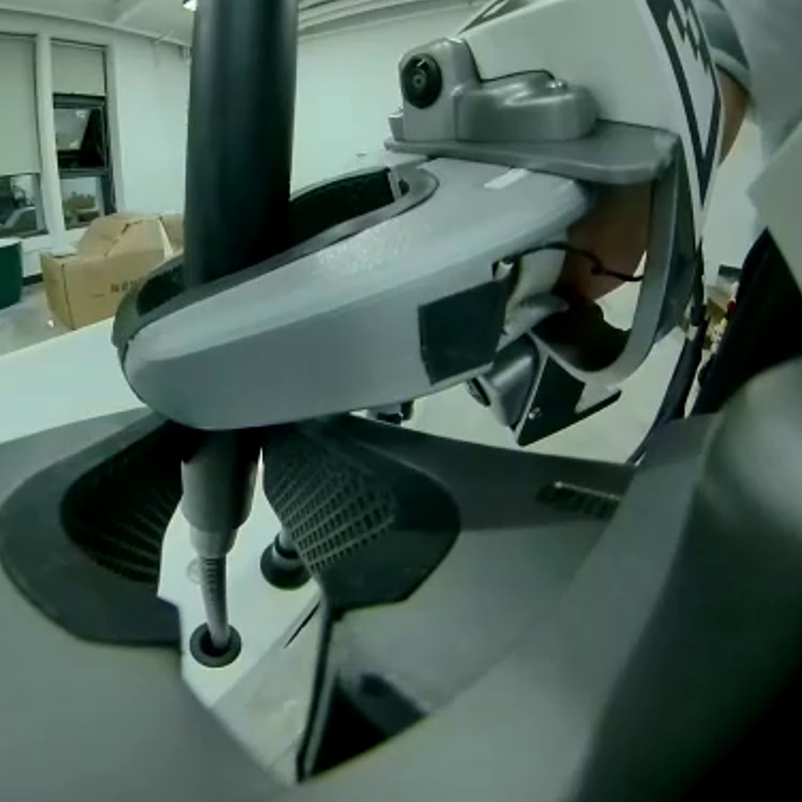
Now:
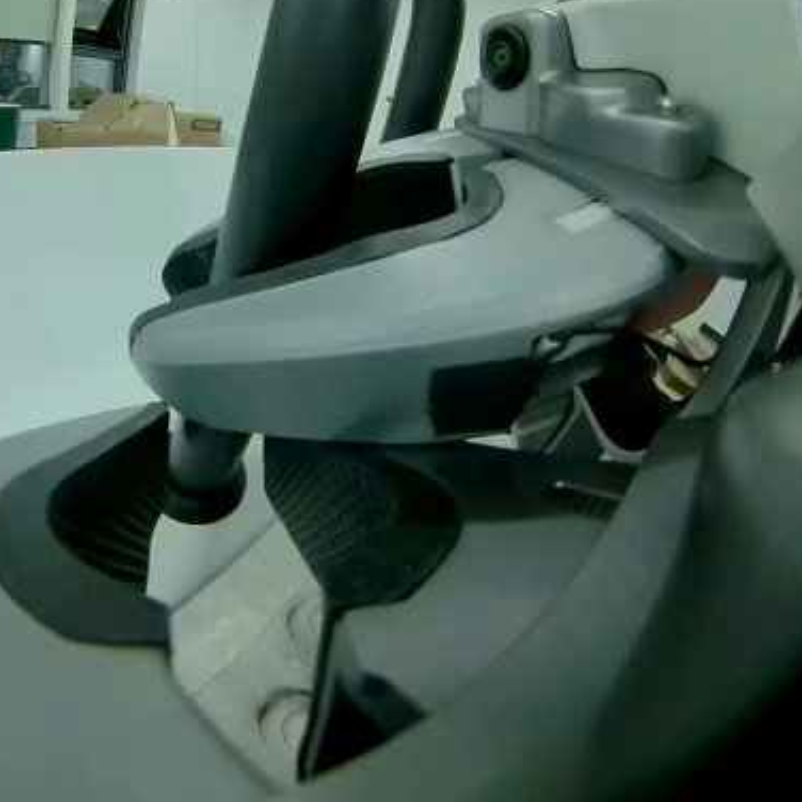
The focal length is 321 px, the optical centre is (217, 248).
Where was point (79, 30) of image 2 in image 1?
[62, 153]
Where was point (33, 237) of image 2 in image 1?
[61, 413]
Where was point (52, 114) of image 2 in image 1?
[52, 242]
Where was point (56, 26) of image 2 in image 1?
[40, 156]
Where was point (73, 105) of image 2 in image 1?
[70, 225]
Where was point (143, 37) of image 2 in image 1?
[123, 151]
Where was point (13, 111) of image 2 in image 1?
[16, 246]
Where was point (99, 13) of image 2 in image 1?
[77, 131]
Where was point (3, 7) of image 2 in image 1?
out of view
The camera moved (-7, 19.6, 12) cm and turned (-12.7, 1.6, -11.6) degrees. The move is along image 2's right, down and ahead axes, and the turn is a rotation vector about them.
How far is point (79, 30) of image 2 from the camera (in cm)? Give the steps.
In image 1: (62, 153)
Lens distortion: too large to triangulate
Depth by eye ≈ 292.8 cm
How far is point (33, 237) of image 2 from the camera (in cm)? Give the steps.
In image 1: (61, 413)
Lens distortion: too large to triangulate
Depth by eye ≈ 67.7 cm
